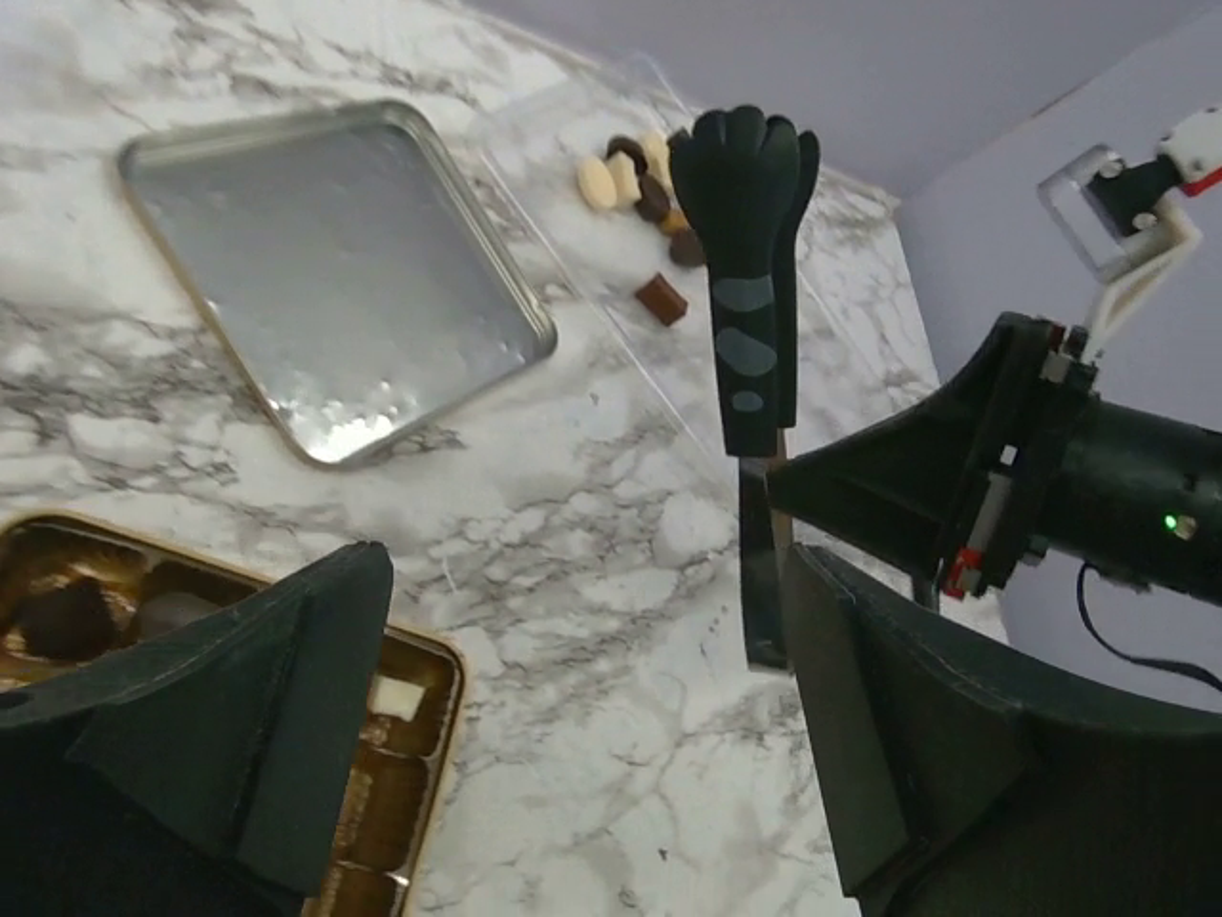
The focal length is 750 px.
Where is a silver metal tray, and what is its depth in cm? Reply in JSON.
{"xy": [335, 268], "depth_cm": 40.9}
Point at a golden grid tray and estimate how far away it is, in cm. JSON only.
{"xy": [411, 669], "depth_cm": 32.7}
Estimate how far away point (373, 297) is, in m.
0.418
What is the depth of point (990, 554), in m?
0.257
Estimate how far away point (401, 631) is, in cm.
31.8
